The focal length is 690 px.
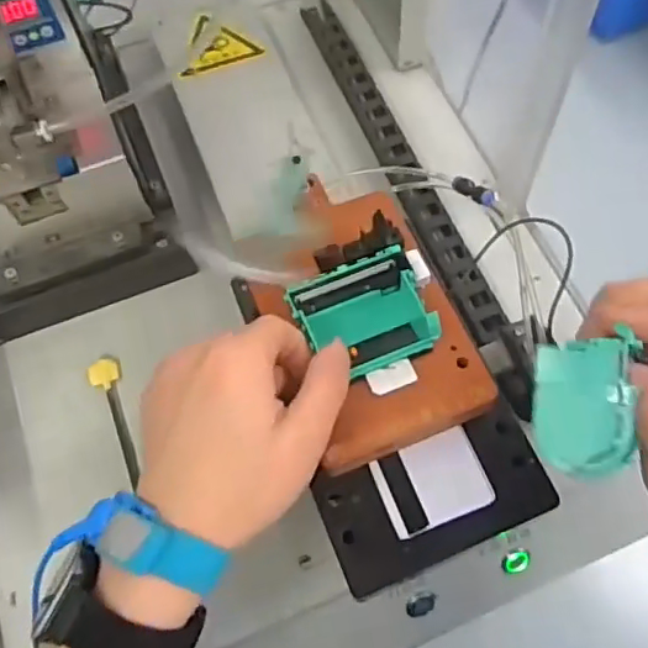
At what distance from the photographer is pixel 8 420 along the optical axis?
46.8 centimetres

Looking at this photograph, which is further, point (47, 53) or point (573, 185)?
point (573, 185)

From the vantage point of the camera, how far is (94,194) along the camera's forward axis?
18.23 inches

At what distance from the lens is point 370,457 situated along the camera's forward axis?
0.361 m

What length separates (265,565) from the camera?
408 millimetres

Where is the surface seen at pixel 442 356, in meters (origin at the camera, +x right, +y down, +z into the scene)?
(0.065, 0.017, 0.373)

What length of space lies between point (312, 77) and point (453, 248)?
212mm

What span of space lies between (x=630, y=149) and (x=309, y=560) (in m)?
1.806

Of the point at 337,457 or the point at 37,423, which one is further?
the point at 37,423

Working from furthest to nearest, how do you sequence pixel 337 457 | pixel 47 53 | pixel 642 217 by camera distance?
1. pixel 642 217
2. pixel 47 53
3. pixel 337 457

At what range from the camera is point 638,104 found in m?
1.795

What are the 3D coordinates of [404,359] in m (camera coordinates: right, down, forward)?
(0.044, 0.019, 0.372)

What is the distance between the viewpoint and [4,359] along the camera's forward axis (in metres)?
0.492

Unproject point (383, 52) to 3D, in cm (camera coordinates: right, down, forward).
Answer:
(5.2, -23.5, 59.4)

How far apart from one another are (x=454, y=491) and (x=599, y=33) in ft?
5.915

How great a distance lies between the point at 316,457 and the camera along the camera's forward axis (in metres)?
0.324

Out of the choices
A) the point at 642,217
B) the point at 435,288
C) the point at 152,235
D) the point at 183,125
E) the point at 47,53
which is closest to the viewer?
the point at 435,288

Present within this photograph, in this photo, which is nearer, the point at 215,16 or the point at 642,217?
the point at 215,16

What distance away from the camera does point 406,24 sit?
54.5 cm

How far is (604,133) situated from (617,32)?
267mm

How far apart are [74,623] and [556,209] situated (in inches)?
79.92

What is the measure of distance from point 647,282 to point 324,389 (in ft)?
0.504

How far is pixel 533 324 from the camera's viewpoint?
40.5 cm
